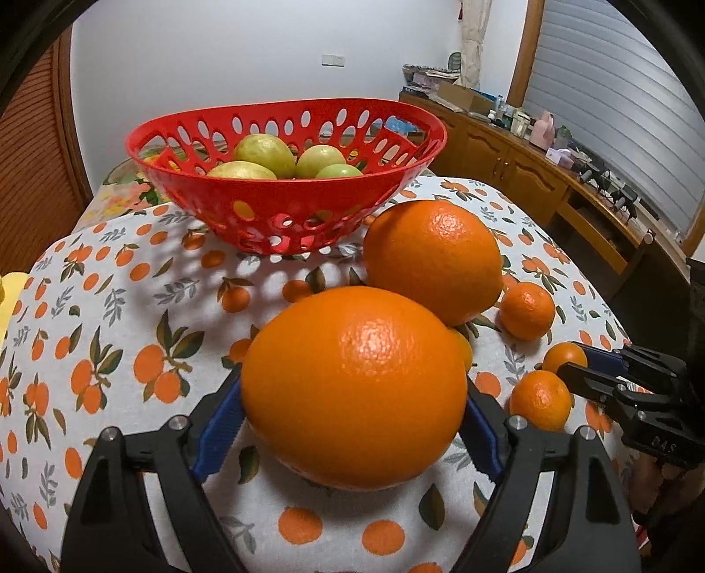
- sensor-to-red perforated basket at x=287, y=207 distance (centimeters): 12.3
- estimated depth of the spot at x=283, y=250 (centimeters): 18.8
